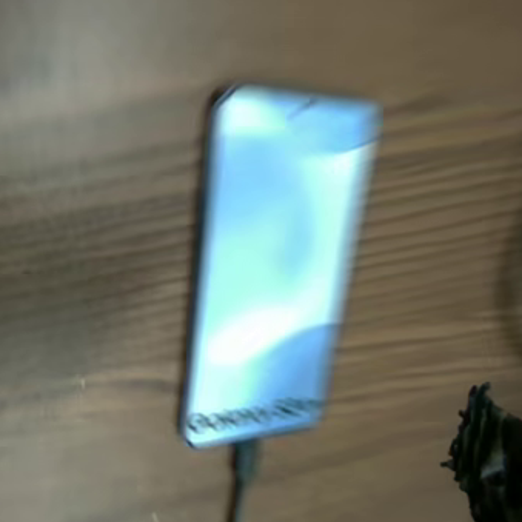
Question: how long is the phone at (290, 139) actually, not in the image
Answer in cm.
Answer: Approximately 15.7 cm.

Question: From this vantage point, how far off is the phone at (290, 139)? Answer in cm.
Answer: Approximately 19.8 cm.

